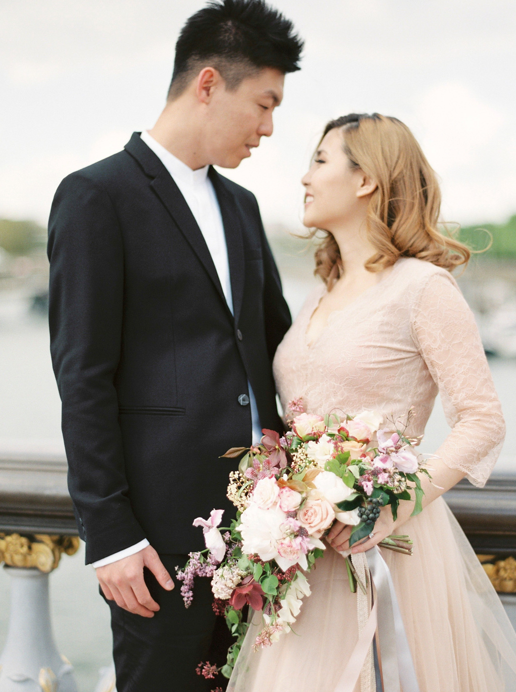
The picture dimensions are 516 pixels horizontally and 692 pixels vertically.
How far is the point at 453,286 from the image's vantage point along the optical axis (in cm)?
157

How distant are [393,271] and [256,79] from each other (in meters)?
0.58

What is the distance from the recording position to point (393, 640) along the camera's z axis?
1368mm

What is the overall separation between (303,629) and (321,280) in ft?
3.14

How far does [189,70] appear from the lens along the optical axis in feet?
5.81

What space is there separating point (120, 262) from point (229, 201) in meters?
0.44

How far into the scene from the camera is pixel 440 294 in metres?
1.52

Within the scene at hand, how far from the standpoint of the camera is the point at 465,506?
5.23 feet

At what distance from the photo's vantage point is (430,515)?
1561 millimetres

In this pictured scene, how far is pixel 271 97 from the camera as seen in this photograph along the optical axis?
1.79 m

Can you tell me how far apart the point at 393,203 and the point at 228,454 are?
768 mm

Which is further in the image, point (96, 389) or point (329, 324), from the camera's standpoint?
point (329, 324)

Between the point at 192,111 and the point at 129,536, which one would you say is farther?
the point at 192,111

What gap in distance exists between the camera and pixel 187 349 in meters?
1.56

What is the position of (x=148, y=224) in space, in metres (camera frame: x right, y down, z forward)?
(-0.24, -0.27, 1.58)

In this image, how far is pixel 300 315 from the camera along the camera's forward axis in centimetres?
189

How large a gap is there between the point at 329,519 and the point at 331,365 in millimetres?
473

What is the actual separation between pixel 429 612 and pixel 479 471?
1.07 feet

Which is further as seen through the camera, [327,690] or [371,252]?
[371,252]

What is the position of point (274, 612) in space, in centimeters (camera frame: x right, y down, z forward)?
(3, 50, 134)

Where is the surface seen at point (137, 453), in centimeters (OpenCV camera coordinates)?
(-26, 23, 152)
